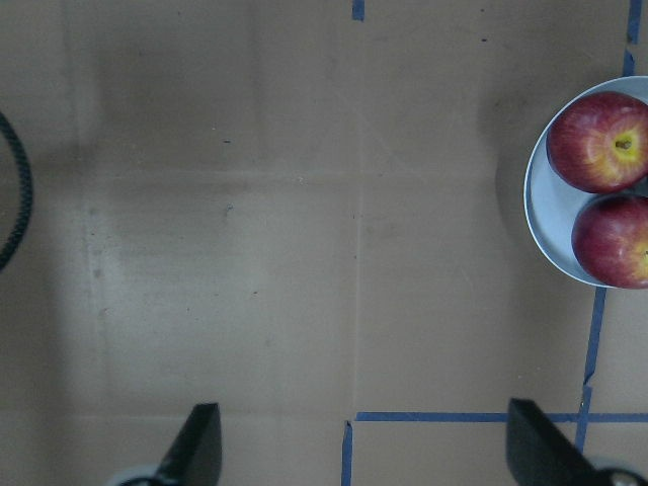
Align with the apple at (597, 141): left or right? Answer: The apple at (597, 141)? right.
how far sideways is the plate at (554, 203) from the tool tip
Use m. Round it. Answer: 0.19 m right, roughly.
What's the camera's distance to the apple at (597, 141)? Use m. Round it. Answer: 0.34 m, roughly.
fingertips to the plate, forward component along the gripper's pointing direction only? Use m. Round it. Answer: Approximately 0.26 m.
